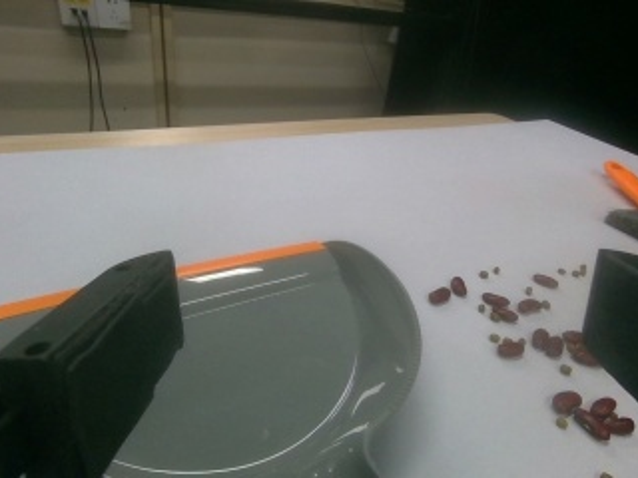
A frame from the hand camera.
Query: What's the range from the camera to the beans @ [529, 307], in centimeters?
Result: 25.8
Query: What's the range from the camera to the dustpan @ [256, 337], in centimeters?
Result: 21.1
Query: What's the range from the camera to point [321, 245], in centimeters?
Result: 27.1
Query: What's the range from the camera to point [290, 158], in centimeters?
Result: 40.7
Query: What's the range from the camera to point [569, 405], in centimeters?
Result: 19.7
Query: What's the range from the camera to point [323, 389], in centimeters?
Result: 19.0
